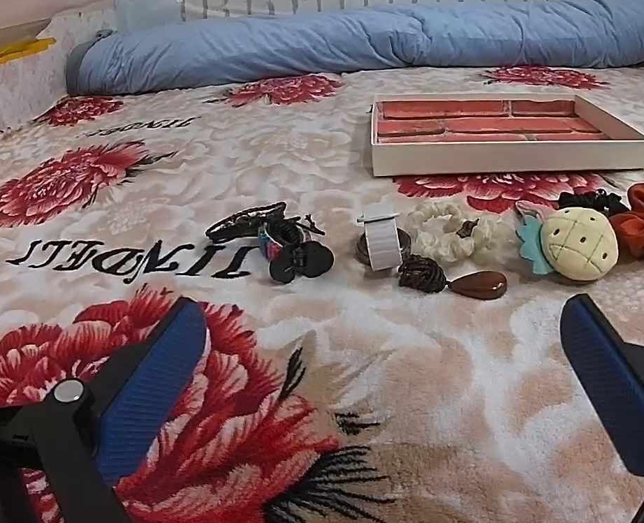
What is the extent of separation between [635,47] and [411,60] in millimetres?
623

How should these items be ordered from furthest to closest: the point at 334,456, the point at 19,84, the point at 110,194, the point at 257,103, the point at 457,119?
the point at 19,84 > the point at 257,103 > the point at 457,119 > the point at 110,194 > the point at 334,456

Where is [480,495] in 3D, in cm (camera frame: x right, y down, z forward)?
(6.0, 9.9, 15.0)

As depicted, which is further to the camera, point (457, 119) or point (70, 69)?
point (70, 69)

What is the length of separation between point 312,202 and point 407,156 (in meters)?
0.109

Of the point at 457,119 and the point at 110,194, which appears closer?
the point at 110,194

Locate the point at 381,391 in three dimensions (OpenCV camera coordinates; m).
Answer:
(0.028, 0.067, 0.214)

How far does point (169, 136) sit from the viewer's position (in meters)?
0.657

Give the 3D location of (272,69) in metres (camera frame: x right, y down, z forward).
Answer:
(-0.131, -0.459, 0.972)

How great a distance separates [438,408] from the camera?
197 millimetres

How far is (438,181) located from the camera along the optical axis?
0.430 meters

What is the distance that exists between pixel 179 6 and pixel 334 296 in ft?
4.693

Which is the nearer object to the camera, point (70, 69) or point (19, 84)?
point (19, 84)

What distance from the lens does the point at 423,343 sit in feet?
0.788

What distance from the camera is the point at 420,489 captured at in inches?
6.33

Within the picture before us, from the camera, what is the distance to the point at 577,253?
245 mm

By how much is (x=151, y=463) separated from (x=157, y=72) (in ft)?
3.489

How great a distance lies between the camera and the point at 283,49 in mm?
953

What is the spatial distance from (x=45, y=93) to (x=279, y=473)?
1197 millimetres

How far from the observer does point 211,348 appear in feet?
0.831

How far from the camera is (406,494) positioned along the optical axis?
0.159m

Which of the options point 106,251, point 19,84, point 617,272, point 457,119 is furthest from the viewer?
point 19,84

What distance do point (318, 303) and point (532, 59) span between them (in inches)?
37.21
